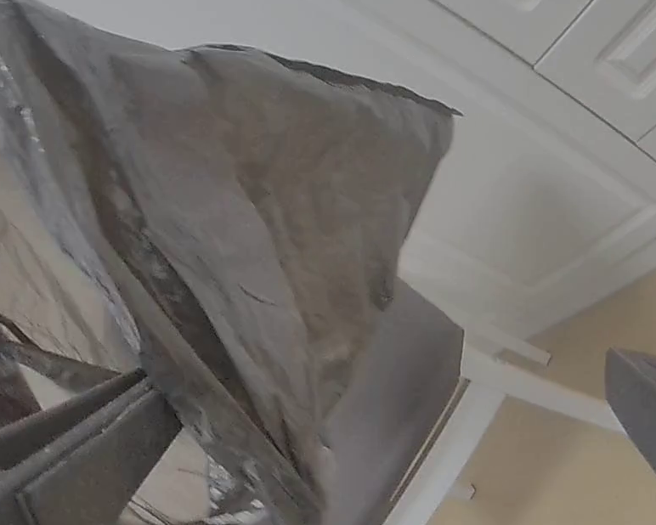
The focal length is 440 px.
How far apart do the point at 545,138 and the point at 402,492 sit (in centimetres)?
44.2

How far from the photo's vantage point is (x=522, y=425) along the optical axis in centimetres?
84.1

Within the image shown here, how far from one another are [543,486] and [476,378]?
483 millimetres

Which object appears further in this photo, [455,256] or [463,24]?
[455,256]

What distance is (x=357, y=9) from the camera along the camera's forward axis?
0.446 metres

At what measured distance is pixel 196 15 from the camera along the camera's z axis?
20.27 inches

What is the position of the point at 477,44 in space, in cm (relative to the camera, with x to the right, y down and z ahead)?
(16.9, -24.2, 43.7)

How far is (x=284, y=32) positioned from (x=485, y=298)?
610mm

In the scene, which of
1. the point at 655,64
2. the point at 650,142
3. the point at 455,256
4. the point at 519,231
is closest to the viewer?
the point at 655,64

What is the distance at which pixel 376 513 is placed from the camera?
1.333 feet

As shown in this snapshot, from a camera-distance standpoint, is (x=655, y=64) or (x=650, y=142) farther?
(x=650, y=142)

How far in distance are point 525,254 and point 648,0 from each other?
0.453 meters

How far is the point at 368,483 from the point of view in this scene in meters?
0.405

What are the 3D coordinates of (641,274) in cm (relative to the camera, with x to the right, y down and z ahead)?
(54.8, 4.9, 67.4)

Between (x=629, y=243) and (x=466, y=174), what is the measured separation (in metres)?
0.307

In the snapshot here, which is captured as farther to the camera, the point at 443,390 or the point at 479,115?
the point at 479,115

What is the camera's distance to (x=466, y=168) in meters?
0.590

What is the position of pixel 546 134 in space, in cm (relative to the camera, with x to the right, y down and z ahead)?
(28.2, -15.5, 50.5)

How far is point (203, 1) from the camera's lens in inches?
19.48

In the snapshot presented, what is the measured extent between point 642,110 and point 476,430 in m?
0.418

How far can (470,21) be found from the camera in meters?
0.418

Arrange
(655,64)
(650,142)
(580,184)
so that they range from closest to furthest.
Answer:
(655,64) → (650,142) → (580,184)

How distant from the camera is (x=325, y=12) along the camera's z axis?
18.16 inches
